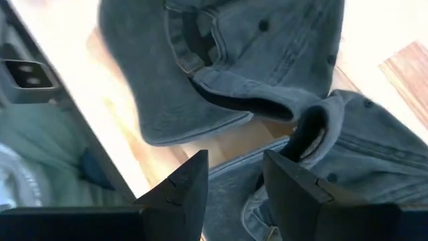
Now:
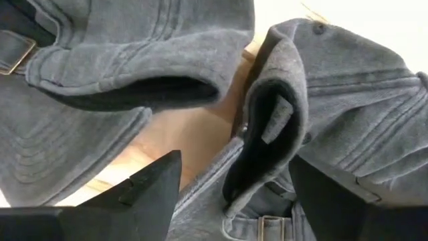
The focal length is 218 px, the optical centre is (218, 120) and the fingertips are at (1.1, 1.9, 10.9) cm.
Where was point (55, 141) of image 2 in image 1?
[187, 113]
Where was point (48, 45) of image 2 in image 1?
[208, 66]
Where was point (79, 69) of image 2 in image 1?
[223, 82]
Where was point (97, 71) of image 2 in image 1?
[233, 86]
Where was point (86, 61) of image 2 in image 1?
[228, 80]
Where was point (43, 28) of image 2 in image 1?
[209, 57]
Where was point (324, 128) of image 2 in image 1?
[350, 177]
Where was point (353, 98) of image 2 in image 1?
[380, 162]
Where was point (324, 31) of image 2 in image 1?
[372, 107]
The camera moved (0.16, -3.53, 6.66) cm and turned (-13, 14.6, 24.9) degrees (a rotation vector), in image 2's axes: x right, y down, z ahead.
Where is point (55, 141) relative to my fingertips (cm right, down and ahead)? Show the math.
Match in image 1: (187, 113)
Lens distortion: small
With the camera's turn undone = (187, 113) rotated by (13, -14.6, -24.9) degrees = (115, 89)
Shift in x = 115 - 55 = 60 px
Pixels from centre = 115 - 218 = -103 px
Depth = (focal length * move right - pixels from centre * move ahead) / shift = (218 * 0.16 - (-103) * 6.66) / 60 = (34.88 - (-685.98)) / 60 = 720.86 / 60 = 12.0 cm
Right of the camera = (x - centre x) * depth / focal length = (55 - 218) * 12.0 / 218 = -9.0 cm
Down from the camera = (y - centre y) * depth / focal length = (141 - 120) * 12.0 / 218 = 1.2 cm
From the fingertips = (right, down, depth) - fingertips = (-9.0, 1.2, 12.0) - (1.1, 1.9, 10.9) = (-10.1, -0.7, 1.1) cm
Between the fingers? no
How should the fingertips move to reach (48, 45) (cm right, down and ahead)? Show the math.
Match in image 1: (208, 66)
Lens distortion: small
With the camera's turn undone = (208, 66) rotated by (13, -14.6, -24.9) degrees = (111, 30)
Shift in x = 111 - 48 = 63 px
Pixels from centre = 111 - 218 = -107 px
Depth = (focal length * move right - pixels from centre * move ahead) / shift = (218 * 0.16 - (-107) * 6.66) / 63 = (34.88 - (-712.62)) / 63 = 747.5 / 63 = 11.9 cm
Right of the camera ≈ -9.4 cm
Down from the camera ≈ -4.2 cm
From the fingertips = (right, down, depth) - fingertips = (-9.4, -4.2, 11.9) - (1.1, 1.9, 10.9) = (-10.5, -6.1, 1.0) cm
Between the fingers? no
